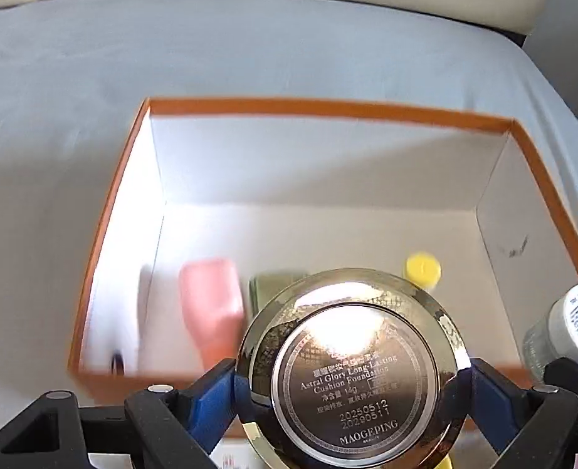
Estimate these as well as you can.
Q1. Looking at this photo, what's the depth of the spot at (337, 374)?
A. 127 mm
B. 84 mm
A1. A

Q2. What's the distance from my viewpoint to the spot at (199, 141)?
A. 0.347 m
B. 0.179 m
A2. A

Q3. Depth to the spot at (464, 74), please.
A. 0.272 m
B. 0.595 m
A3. B

